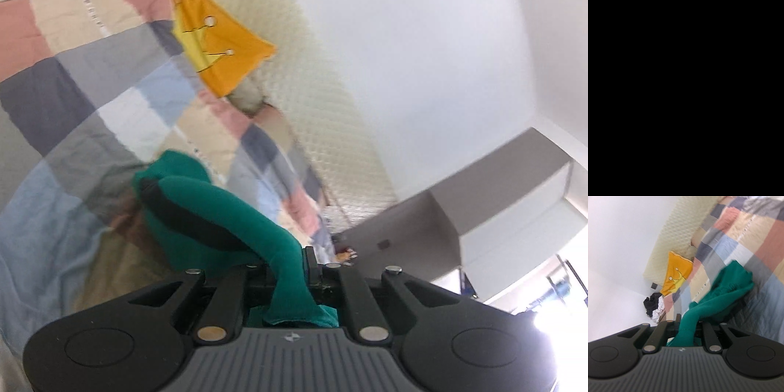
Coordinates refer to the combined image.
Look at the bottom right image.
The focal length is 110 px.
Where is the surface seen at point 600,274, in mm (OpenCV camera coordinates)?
(-1553, -333, 1574)

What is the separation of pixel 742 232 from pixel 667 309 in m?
1.13

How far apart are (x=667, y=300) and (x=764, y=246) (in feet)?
3.84

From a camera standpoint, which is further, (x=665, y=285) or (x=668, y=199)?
(x=665, y=285)

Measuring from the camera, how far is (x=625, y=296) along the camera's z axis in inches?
67.64

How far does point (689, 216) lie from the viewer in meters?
1.00

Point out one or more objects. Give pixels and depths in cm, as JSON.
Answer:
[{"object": "orange cushion", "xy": [676, 274], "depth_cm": 129.0}]

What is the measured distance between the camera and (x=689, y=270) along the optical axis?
3.872 feet

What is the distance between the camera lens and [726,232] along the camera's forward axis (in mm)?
743

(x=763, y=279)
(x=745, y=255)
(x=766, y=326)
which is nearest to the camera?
(x=766, y=326)

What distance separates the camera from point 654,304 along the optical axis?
174.9 cm

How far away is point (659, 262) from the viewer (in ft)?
4.60

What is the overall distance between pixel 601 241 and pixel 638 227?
0.67 m

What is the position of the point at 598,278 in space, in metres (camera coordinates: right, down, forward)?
(-1.549, -0.252, 1.505)

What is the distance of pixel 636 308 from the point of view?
1.72m

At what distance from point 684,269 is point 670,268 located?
0.20 m

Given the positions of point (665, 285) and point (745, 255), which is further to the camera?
point (665, 285)

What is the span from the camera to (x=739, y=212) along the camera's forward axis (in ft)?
2.01
